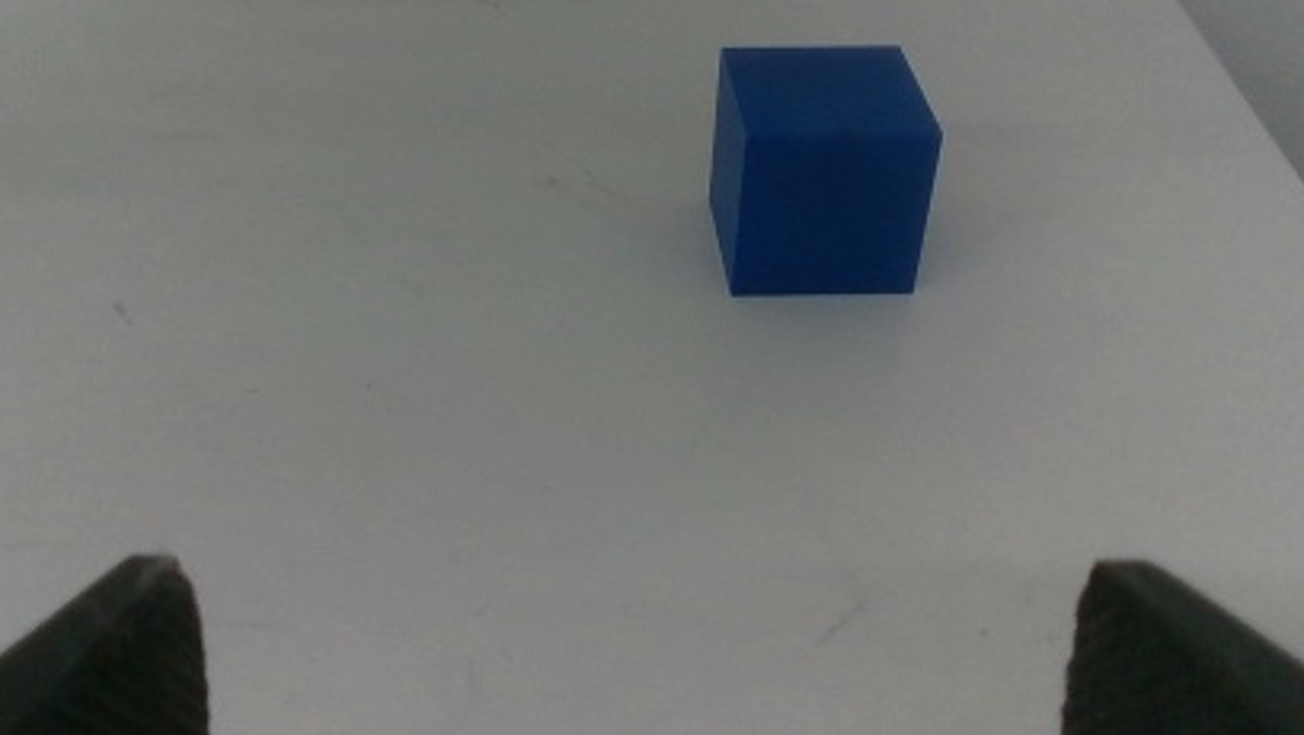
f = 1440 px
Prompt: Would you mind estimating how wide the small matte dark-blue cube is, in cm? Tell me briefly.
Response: 5.9 cm or so.

